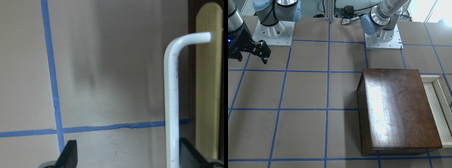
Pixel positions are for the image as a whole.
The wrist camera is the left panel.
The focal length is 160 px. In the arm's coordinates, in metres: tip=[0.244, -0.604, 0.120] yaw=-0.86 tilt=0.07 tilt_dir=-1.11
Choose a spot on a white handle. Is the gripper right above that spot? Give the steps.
White handle: at (173, 97)
Going straight down, the gripper lands at: (115, 108)
Error right in the picture ~ 0.042 m
Error up in the picture ~ 0.047 m
Picture right, in the arm's axes = (cos(yaw), sin(yaw)) = (cos(-0.86), sin(-0.86)) = (0.652, -0.758)
Picture up, in the arm's axes = (-sin(yaw), cos(yaw)) = (0.758, 0.652)
Move = error right * picture right + error up * picture up = 0.042 * (0.652, -0.758) + 0.047 * (0.758, 0.652) = (0.063, -0.001) m
Target = tip + move = (0.244, -0.604) + (0.063, -0.001) = (0.307, -0.605) m
Length of the move = sqrt(0.063**2 + (-0.001)**2) = 0.063 m
Lined up (within 0.02 m)? 0.063 >= 0.02, so no
